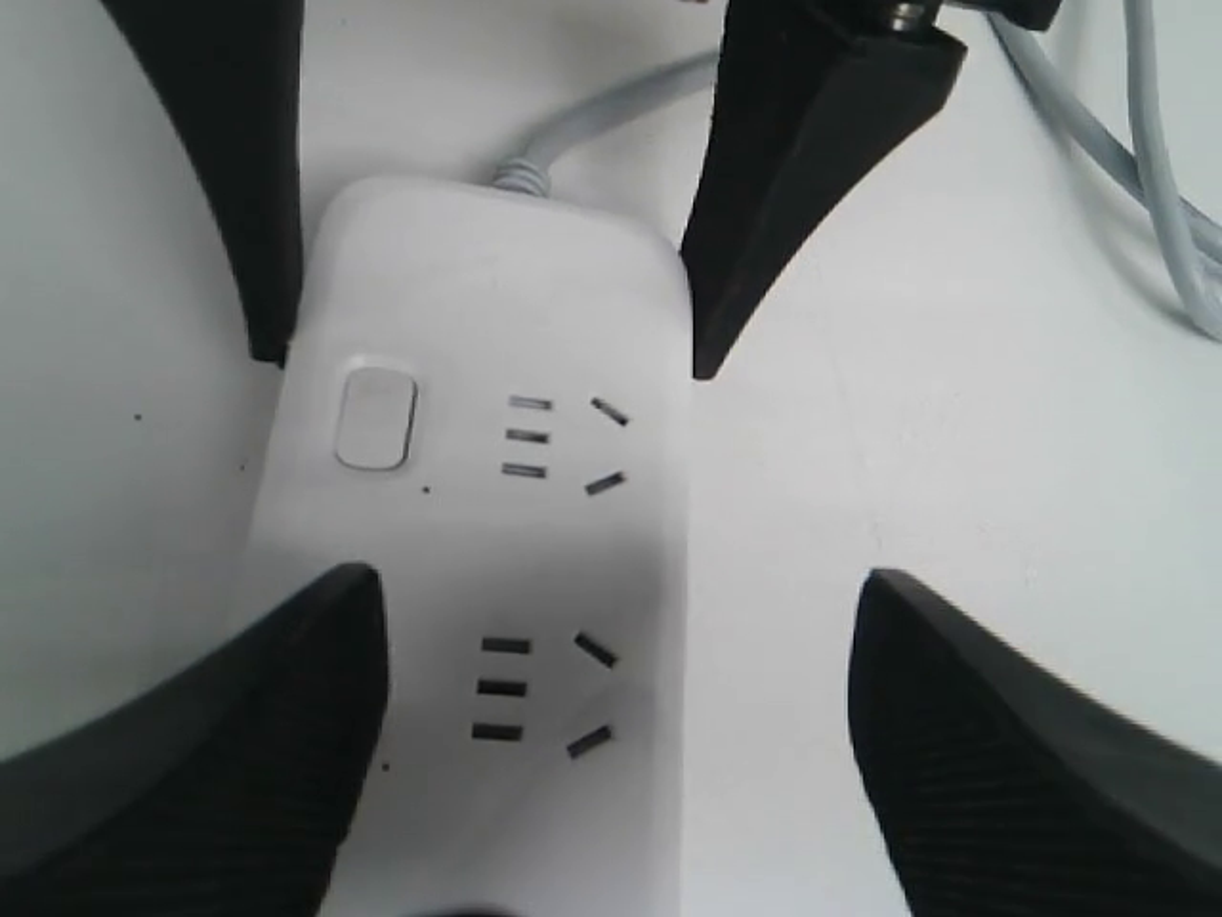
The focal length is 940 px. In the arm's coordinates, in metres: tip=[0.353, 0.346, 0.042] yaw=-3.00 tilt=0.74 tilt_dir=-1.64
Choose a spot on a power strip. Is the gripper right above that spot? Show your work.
Power strip: pixel (482, 430)
Spot straight below the gripper: (583, 696)
Offset right in the image ≈ -0.018 m
Offset up in the image ≈ 0.041 m
Image right, in the arm's axes = (cos(yaw), sin(yaw)) = (cos(-3.00), sin(-3.00)) = (-0.990, -0.141)
Image up, in the arm's axes = (-sin(yaw), cos(yaw)) = (0.141, -0.990)
Move = offset right × image right + offset up × image up = -0.018 × (-0.990, -0.141) + 0.041 × (0.141, -0.990) = (0.024, -0.038) m
Goal = tip + move = (0.353, 0.346) + (0.024, -0.038) = (0.377, 0.308) m
Distance to move = √(0.024² + (-0.038)²) = 0.045 m
Lined up (within 0.02 m)? 0.045 ≥ 0.02, so no
